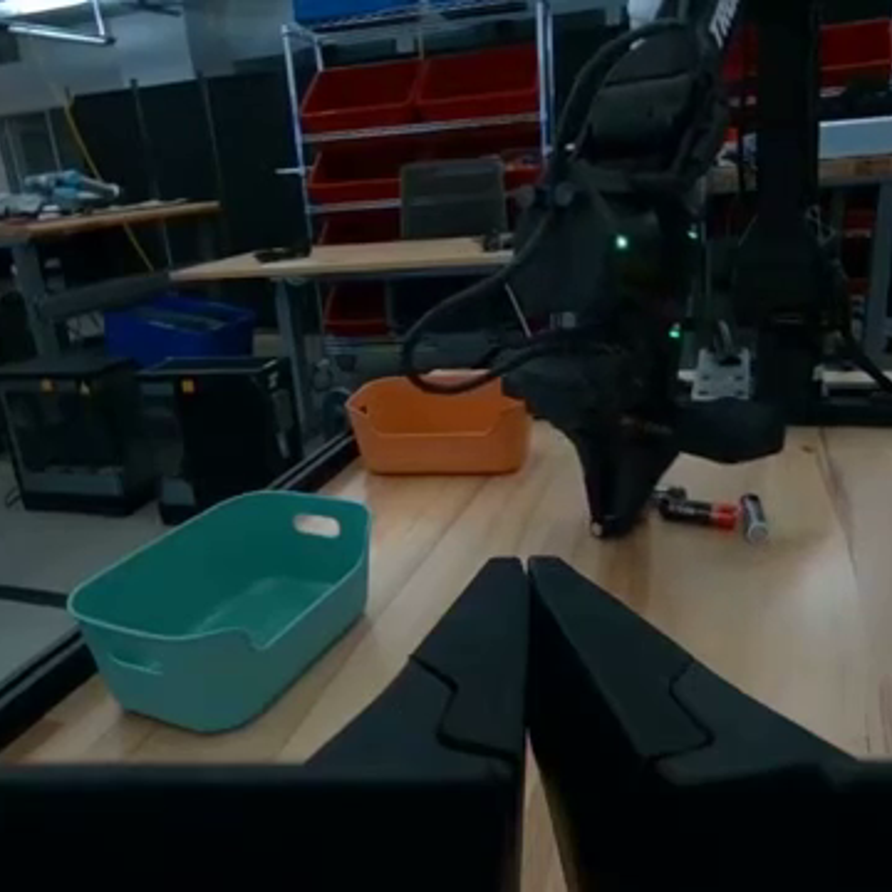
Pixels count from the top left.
What would you say the width of the teal bin at (179, 603) is? Use centimeters.
15.7 cm.
How far away from the viewer does the teal bin at (179, 603) sit? Use centimeters.
45.1 cm.
